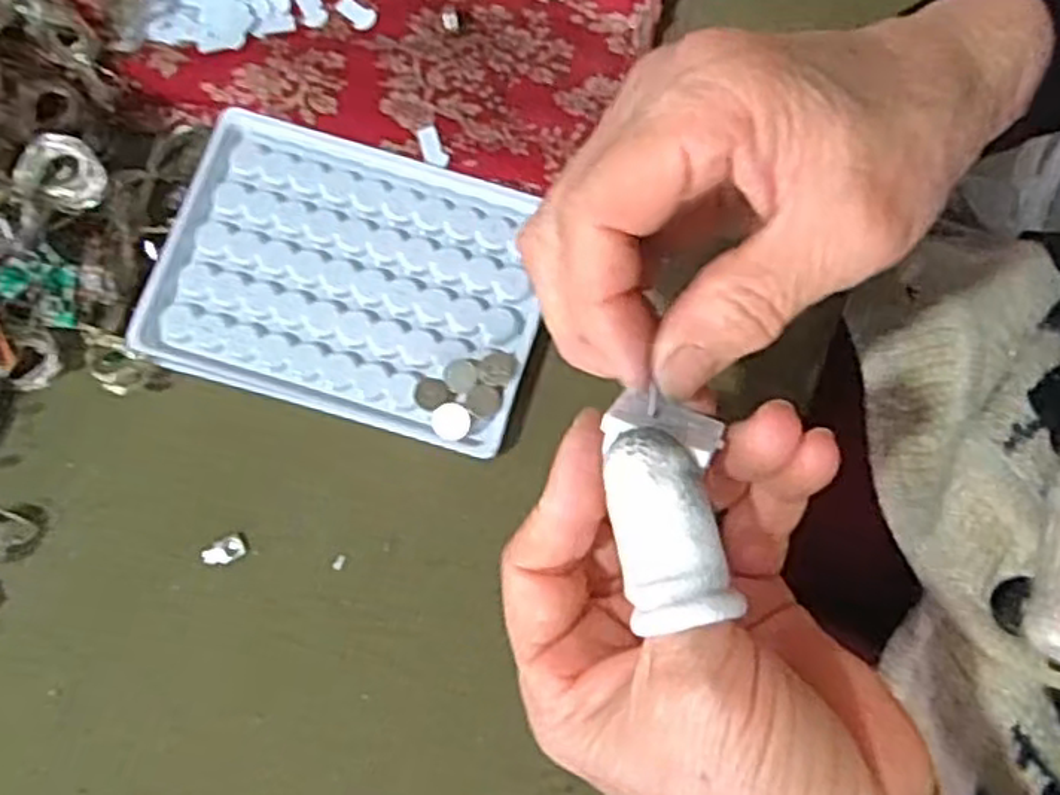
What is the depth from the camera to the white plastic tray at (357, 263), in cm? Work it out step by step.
Opposite edges: (172, 225), (538, 333)
Real size across the view ≈ 13.3 cm
Size in pixels = √((538 - 172)² + (333 - 225)²) = 382 px
Focal length ≈ 890 px
Distance = focal length · real size / size in pixels = 890 · 13.3 / 382 = 31.0 cm
